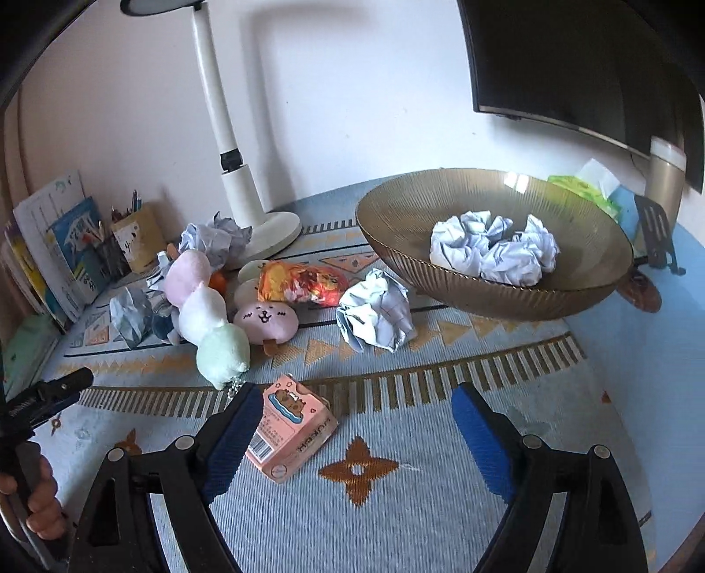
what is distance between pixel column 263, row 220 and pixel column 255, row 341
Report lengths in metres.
0.270
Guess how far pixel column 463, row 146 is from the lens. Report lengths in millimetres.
389
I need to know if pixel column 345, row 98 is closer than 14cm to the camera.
No
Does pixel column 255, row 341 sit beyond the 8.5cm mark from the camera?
Yes
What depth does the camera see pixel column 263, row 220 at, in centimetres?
40.7
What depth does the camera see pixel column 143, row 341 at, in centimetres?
26.0
